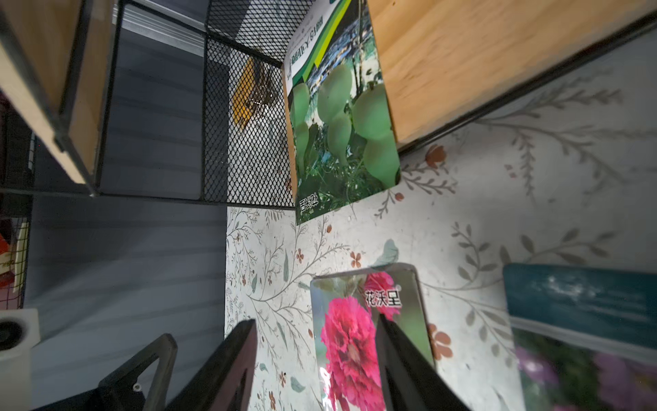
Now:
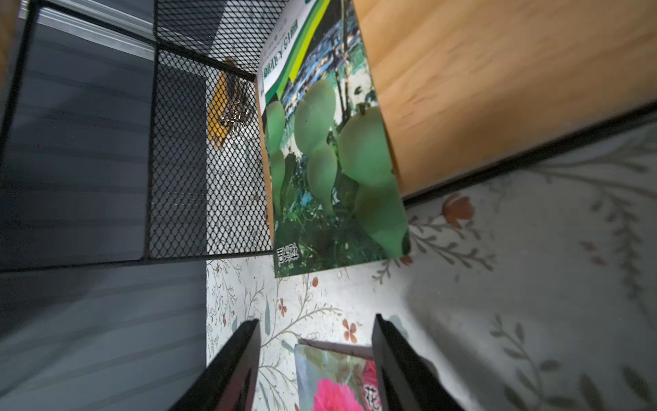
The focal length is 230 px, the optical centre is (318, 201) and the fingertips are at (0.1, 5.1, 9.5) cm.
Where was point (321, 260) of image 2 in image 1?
[336, 201]
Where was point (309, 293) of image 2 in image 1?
[324, 238]
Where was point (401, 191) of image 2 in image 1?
[396, 141]
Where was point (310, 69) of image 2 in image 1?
[332, 56]
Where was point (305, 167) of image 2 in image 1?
[325, 133]
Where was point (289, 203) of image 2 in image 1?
[311, 163]
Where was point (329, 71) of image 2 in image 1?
[347, 58]
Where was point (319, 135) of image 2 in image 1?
[338, 107]
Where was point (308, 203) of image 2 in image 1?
[327, 159]
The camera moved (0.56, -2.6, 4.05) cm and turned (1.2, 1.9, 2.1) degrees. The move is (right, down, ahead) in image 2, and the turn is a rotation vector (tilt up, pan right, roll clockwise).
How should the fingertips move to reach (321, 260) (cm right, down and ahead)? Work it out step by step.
In image 1: (336, 201)
Lens distortion: small, but non-square pixels can throw off triangulation
Depth ~ 12.2 cm
Right of the camera ~ 0.1 cm
Down from the camera ~ 2.9 cm
From the fingertips = (right, down, depth) - fingertips = (0.1, 2.9, 12.2) - (0.1, 5.1, 9.5) = (0.0, -2.2, 2.7) cm
Between the fingers? no
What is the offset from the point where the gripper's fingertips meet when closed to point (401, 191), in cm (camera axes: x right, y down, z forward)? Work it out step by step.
In image 1: (396, 141)
Lens distortion: small, but non-square pixels can throw off triangulation
Depth ~ 9.3 cm
Right of the camera = (x - centre x) * depth / focal length = (401 - 318) * 9.3 / 230 = 3.4 cm
Down from the camera = (y - centre y) * depth / focal length = (191 - 201) * 9.3 / 230 = -0.4 cm
From the fingertips = (right, down, depth) - fingertips = (3.4, -0.4, 9.3) - (0.1, 5.1, 9.5) = (3.3, -5.5, -0.2) cm
Between the fingers? no
